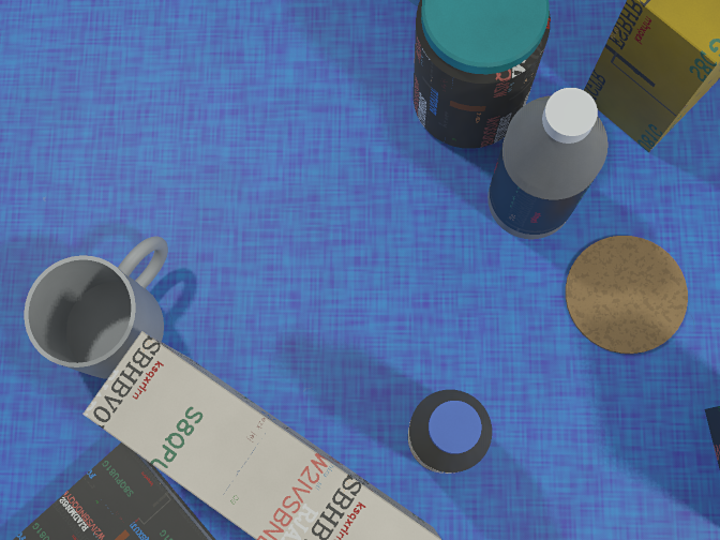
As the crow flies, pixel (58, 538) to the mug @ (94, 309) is 17.0 cm.
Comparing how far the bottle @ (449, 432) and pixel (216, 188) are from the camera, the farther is pixel (216, 188).
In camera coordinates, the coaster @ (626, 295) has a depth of 73.1 cm.
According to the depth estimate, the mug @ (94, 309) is 74.4 cm from the camera.
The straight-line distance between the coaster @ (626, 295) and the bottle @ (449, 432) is 23.6 cm.
